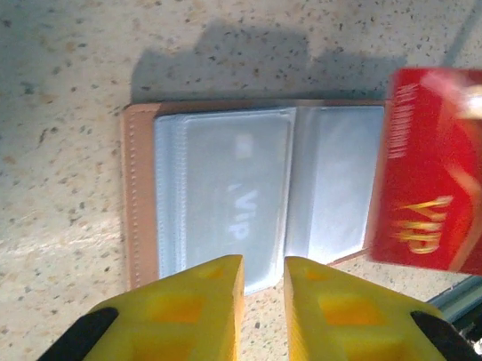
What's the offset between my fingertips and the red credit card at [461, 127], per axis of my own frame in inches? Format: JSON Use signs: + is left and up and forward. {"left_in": -2.7, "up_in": 1.0, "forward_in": 1.7}
